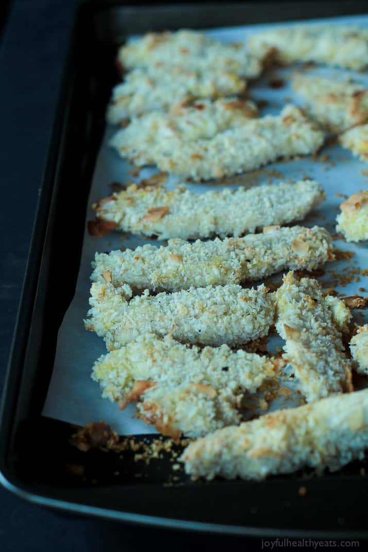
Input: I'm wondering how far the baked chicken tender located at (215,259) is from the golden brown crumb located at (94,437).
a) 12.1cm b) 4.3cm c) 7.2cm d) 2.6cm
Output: a
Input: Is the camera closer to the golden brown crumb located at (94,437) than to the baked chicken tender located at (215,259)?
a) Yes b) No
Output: a
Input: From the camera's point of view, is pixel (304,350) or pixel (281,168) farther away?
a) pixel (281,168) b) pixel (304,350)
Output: a
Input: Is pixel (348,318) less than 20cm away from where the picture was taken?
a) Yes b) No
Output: b
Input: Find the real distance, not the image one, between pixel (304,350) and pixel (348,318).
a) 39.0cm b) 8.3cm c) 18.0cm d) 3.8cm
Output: d
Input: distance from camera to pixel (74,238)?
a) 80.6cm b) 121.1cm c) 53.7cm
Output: c
